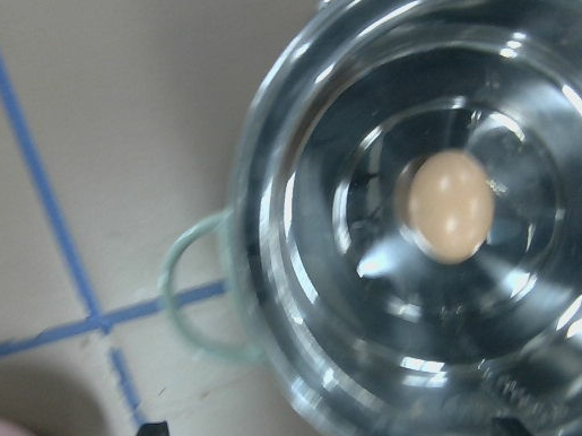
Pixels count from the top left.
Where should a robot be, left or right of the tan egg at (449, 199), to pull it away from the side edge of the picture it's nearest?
left
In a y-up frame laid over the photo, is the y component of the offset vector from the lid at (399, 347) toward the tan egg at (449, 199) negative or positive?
positive
